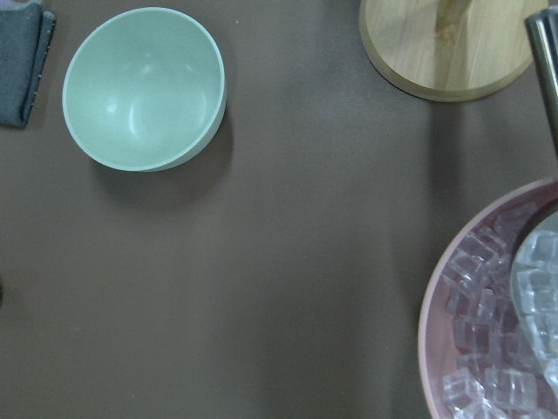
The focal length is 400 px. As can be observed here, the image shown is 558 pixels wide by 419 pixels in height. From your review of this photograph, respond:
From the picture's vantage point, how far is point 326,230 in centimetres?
33.6

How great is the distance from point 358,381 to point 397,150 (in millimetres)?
188

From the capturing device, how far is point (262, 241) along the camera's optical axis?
343mm

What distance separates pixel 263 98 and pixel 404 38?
0.13 m

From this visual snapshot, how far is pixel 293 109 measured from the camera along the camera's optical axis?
35.4 cm

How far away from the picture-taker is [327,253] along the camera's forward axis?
1.093 ft

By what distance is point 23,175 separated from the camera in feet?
1.26

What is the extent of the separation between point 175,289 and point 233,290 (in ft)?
0.17

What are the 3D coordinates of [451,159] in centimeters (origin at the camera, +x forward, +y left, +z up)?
(32.9, -13.9, 4.0)

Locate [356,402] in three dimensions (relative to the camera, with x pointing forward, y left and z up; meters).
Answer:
(0.314, -0.059, -0.152)

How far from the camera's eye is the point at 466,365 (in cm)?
27.8

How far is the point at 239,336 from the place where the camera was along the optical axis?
1.098ft

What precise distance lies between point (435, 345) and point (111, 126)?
0.31m

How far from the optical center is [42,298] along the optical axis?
14.38 inches

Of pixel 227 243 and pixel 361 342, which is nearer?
pixel 361 342

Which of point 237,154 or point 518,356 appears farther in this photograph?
point 237,154

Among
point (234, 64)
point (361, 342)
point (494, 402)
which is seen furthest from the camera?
point (234, 64)

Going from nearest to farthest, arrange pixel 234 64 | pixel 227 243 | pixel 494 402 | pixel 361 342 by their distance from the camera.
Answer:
pixel 494 402 → pixel 361 342 → pixel 227 243 → pixel 234 64

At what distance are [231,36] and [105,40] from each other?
0.359ft

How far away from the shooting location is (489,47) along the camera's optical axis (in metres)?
0.33

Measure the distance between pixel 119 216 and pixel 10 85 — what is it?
17.2 centimetres

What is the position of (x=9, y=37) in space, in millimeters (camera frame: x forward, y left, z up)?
(397, 269, 169)

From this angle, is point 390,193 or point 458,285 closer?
point 458,285
